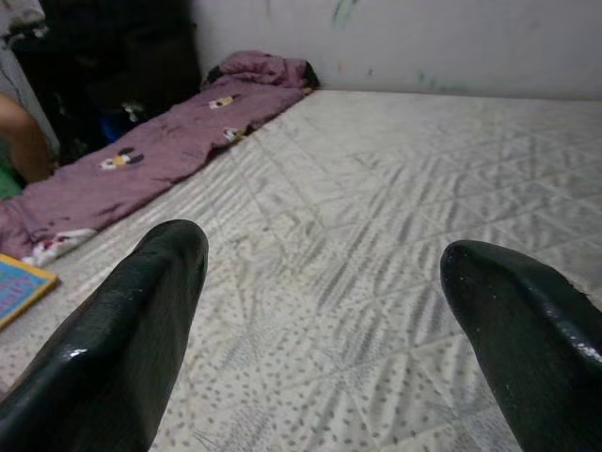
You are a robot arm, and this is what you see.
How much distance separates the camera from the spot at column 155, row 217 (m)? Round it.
0.84 m.
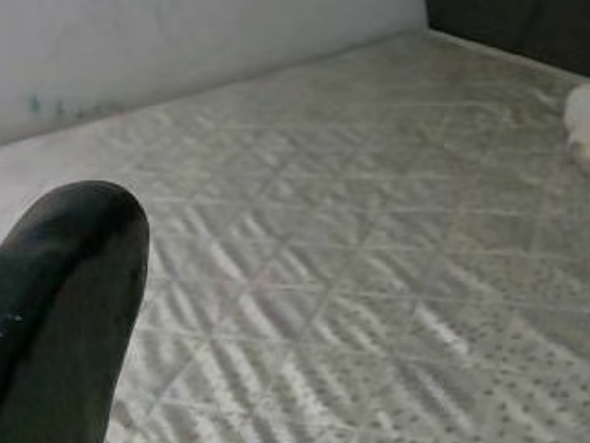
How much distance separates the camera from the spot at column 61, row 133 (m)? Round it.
1.37 m.
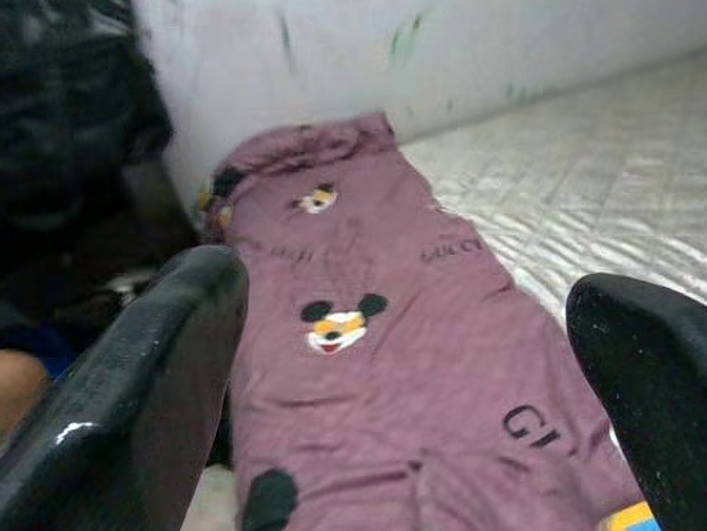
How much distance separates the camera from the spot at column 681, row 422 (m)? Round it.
0.07 m.
